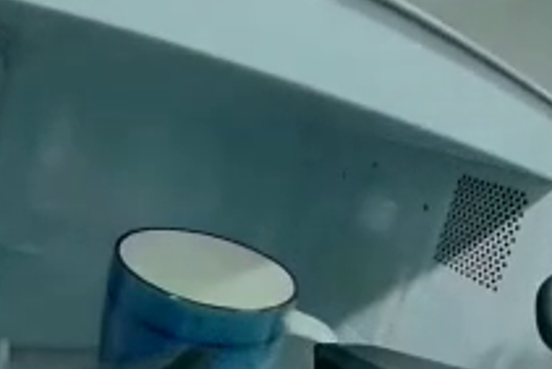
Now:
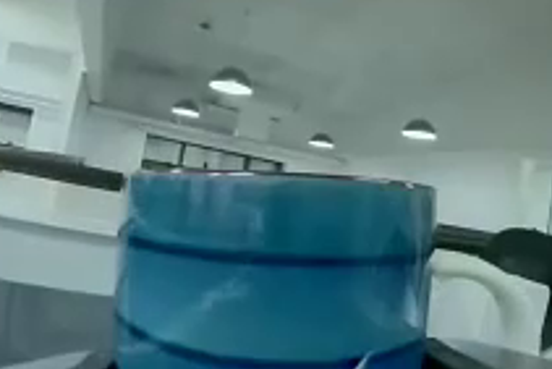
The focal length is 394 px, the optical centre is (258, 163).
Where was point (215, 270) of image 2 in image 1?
moved
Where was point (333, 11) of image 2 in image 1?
out of view
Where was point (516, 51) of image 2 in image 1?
[522, 0]
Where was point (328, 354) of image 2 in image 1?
moved
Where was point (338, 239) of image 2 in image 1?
moved
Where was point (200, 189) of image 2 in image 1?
moved
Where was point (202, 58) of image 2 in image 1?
out of view
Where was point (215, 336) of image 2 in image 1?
moved
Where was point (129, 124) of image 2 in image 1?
hidden
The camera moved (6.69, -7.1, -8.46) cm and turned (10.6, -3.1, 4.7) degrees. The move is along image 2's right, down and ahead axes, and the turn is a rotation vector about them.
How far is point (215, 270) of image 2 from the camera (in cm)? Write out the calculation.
Match in image 1: it moved, so can't triangulate
Depth by eye ≈ 7.9 cm
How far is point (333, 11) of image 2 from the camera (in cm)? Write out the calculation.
Match in image 1: out of view, so can't triangulate
Depth by eye ≈ 417.5 cm
